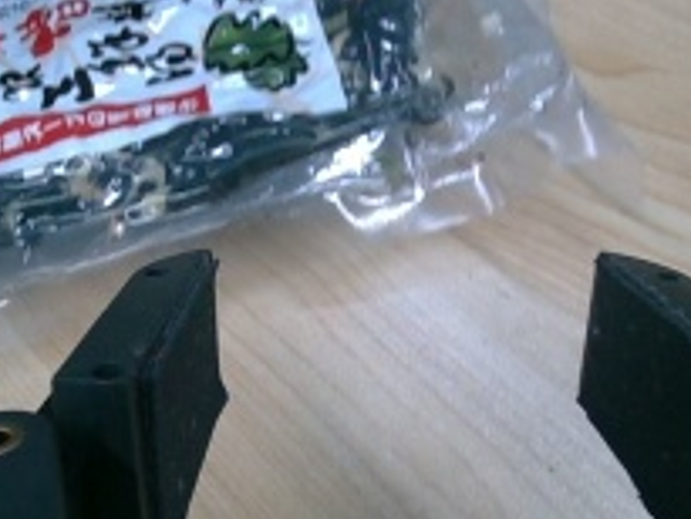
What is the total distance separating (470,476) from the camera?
0.142 m

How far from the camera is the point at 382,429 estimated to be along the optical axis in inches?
5.88

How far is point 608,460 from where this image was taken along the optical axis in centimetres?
14.3

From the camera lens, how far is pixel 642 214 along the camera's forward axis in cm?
17.9

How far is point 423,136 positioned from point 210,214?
61 millimetres

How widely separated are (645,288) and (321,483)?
7.9 centimetres

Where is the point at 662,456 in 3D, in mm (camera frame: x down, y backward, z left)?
(23, -84, -37)

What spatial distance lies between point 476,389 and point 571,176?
0.066 m

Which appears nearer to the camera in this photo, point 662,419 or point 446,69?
point 662,419

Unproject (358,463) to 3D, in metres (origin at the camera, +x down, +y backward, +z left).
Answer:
(0.041, -0.146, -0.003)

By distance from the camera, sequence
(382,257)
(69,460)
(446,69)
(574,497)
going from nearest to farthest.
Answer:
1. (69,460)
2. (574,497)
3. (382,257)
4. (446,69)

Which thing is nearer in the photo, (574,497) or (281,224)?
(574,497)

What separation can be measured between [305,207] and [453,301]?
0.145 ft

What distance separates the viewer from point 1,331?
0.169 m

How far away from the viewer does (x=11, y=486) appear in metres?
0.061

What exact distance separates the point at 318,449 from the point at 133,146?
0.086 m

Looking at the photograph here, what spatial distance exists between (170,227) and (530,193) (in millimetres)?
89

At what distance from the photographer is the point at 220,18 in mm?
207

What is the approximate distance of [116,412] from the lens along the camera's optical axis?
0.070 metres

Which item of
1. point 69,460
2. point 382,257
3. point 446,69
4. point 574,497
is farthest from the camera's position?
point 446,69

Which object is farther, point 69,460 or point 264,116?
point 264,116

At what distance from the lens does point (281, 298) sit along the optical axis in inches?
6.70

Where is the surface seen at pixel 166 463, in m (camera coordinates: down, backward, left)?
(0.021, -0.076, 0.019)
